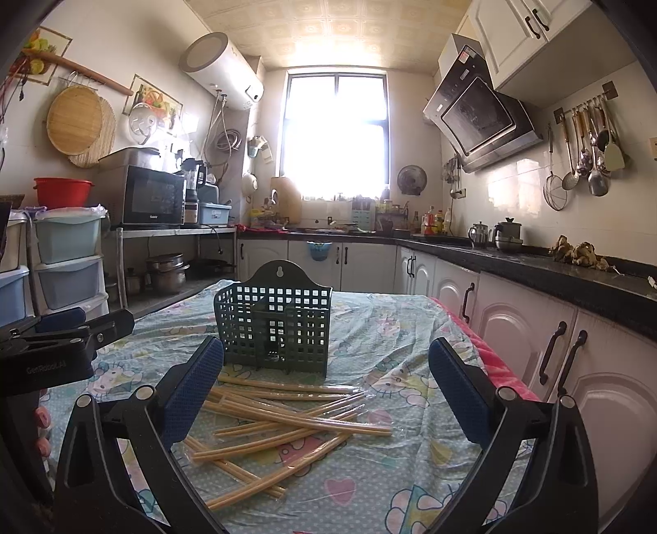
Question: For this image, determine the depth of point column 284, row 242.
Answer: 190 cm

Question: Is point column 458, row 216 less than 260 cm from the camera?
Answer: Yes

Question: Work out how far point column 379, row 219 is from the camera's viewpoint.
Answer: 229 cm

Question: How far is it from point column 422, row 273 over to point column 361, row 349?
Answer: 89 cm

